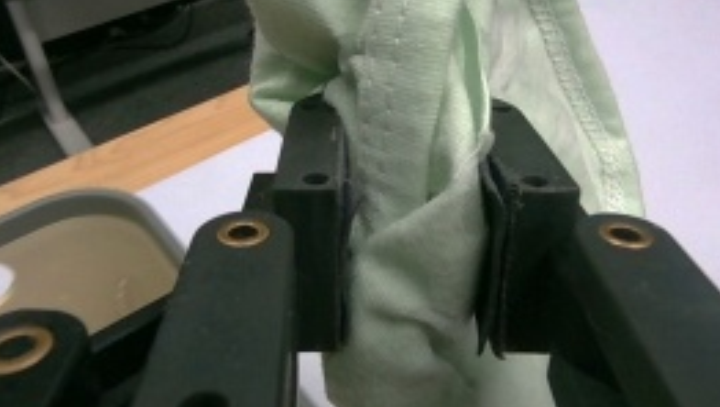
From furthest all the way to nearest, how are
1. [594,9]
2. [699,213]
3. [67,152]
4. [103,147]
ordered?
[67,152]
[594,9]
[103,147]
[699,213]

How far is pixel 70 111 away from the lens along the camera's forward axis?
1.716 metres

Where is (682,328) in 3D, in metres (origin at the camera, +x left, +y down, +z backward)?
(-0.032, 0.012, -0.060)

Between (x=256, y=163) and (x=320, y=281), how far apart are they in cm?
33.1

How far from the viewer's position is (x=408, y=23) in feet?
0.278

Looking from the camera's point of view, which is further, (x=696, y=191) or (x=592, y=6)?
(x=592, y=6)

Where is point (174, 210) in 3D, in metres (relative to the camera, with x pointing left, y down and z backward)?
(0.116, 0.004, -0.373)

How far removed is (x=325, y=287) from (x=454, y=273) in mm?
18

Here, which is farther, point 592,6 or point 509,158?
point 592,6

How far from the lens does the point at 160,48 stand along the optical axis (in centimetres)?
201.1

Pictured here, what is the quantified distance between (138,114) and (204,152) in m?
1.364

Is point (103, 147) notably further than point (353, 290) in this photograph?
Yes

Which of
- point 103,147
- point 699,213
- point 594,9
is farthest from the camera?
point 594,9

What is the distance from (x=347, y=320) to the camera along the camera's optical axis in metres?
0.087

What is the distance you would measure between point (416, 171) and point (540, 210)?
1.9 centimetres

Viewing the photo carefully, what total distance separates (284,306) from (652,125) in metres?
0.434

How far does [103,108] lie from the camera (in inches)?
67.83

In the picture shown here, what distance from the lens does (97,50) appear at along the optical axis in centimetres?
200.6

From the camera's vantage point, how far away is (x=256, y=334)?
0.196 feet

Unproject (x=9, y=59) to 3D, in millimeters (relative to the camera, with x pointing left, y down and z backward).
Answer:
(931, -384, -1554)

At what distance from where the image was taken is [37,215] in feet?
0.794

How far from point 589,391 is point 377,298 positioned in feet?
0.096

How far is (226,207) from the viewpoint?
373 mm
